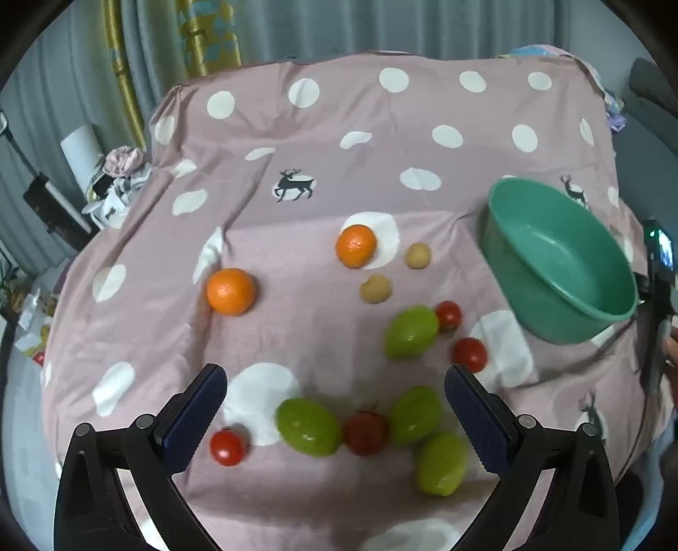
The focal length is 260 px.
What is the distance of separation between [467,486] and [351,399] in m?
0.11

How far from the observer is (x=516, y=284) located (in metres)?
0.18

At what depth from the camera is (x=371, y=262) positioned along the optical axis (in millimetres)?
260

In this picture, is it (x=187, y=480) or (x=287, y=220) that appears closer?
(x=187, y=480)

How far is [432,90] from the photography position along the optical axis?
1.328 feet

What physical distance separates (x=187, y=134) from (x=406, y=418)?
0.67m

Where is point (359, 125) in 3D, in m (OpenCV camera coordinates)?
(0.043, -0.321, 0.437)

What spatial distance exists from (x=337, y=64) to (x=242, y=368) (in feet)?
1.89

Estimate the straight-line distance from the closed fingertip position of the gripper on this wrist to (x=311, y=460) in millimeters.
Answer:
99

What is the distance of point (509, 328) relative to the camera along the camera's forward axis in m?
0.17

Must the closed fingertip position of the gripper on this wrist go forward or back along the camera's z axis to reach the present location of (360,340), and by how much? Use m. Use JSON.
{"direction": "forward", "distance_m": 0.083}

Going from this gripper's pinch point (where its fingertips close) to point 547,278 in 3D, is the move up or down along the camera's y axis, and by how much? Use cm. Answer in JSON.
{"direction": "up", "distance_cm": 4.3}

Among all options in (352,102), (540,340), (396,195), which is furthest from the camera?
(352,102)

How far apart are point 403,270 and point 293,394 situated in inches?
6.03

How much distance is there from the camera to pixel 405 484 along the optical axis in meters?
0.14

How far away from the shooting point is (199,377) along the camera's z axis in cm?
9.0

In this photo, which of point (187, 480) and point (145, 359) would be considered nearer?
point (187, 480)

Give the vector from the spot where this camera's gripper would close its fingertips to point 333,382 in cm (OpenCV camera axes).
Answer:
(-0.2, 3.8, 6.6)

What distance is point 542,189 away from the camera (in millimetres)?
227

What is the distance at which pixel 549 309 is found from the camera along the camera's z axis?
0.527 feet

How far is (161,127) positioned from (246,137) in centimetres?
22.3

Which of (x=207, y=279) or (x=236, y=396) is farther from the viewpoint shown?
(x=207, y=279)

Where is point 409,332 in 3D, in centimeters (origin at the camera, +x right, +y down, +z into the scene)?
(5.2, 3.1, 18.3)

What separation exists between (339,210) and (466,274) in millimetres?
147

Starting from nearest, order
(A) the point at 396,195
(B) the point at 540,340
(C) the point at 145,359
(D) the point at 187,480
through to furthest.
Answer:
(D) the point at 187,480
(B) the point at 540,340
(C) the point at 145,359
(A) the point at 396,195

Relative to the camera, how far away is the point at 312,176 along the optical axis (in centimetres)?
36.2

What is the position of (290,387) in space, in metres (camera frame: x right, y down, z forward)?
(-0.037, 0.079, 0.199)
